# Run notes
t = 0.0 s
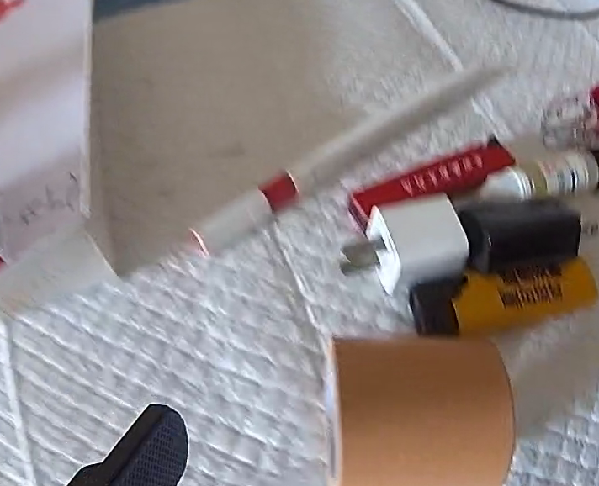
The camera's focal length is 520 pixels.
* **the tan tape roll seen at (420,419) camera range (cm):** 12.3
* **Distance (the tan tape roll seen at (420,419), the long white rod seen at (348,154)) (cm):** 12.5
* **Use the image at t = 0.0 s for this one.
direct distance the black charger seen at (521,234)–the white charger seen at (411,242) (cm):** 4.3
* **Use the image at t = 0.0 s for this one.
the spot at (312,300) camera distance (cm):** 19.1
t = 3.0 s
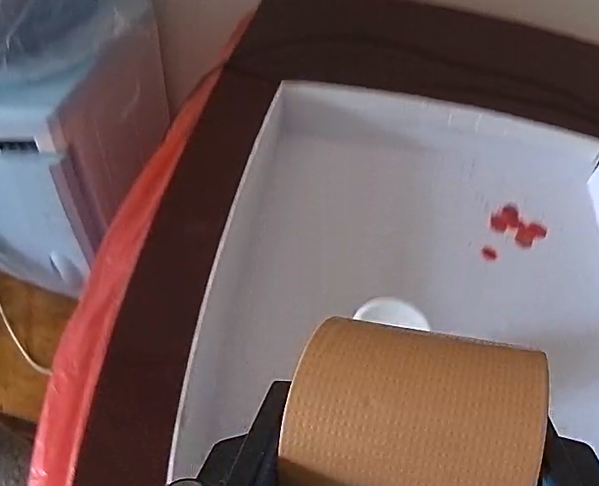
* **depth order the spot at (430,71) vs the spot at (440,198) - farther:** spot at (430,71)
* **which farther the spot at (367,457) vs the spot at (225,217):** spot at (225,217)
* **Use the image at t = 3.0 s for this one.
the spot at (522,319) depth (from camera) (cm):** 28.0
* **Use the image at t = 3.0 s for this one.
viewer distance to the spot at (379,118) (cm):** 35.2
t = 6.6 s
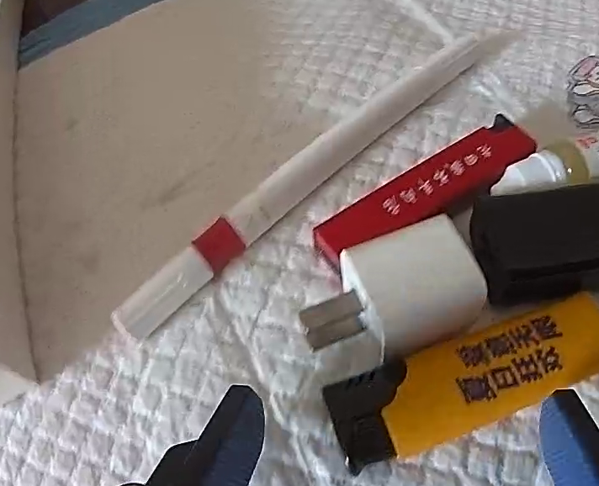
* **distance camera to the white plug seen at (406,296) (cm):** 11.4
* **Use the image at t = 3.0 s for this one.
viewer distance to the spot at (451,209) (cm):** 33.1
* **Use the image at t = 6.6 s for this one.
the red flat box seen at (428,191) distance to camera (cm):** 14.6
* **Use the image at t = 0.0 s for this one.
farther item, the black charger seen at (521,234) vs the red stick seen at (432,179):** red stick
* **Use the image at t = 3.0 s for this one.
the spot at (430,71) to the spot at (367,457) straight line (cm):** 40.6
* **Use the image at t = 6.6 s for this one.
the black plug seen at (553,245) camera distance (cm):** 12.2
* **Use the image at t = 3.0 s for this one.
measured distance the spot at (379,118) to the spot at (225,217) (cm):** 12.6
